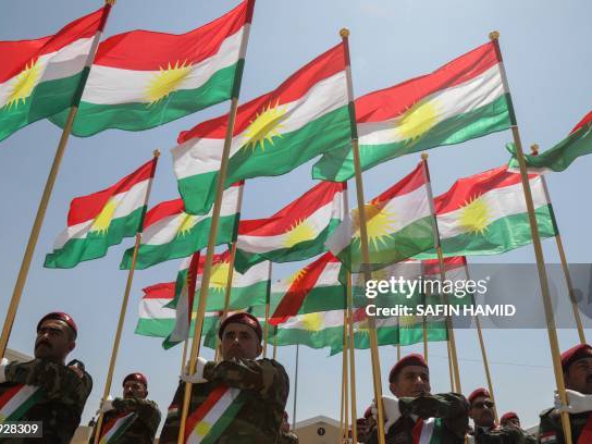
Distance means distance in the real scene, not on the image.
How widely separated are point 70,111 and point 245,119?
2603 mm

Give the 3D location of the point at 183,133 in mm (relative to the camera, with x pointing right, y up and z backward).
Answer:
(-1947, 1533, -9199)

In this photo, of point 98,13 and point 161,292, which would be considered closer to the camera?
point 98,13

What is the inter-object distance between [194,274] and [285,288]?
9.55 metres

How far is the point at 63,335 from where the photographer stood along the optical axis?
5404 mm

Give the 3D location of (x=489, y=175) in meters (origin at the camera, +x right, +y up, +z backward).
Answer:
(3.96, 0.95, -10.95)

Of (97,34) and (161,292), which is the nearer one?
(97,34)

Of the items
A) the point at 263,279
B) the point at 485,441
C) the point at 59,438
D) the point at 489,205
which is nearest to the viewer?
the point at 59,438

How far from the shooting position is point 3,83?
769 cm

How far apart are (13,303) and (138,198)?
5367mm

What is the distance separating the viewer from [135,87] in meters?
7.92

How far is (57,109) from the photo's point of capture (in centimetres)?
739

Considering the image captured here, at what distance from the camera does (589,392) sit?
16.6 feet

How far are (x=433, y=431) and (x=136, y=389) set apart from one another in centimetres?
514

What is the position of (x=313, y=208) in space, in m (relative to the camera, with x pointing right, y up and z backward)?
(0.38, 0.28, -11.16)

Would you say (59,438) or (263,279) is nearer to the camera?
(59,438)

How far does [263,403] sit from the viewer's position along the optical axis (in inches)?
178

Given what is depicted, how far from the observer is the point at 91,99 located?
793 cm

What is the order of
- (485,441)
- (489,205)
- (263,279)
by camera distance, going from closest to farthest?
(485,441) → (489,205) → (263,279)

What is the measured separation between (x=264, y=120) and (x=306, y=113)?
0.66m

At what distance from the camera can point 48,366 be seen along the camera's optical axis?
16.4 feet

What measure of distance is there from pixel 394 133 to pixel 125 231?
6.03m

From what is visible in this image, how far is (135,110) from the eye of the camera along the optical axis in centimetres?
783
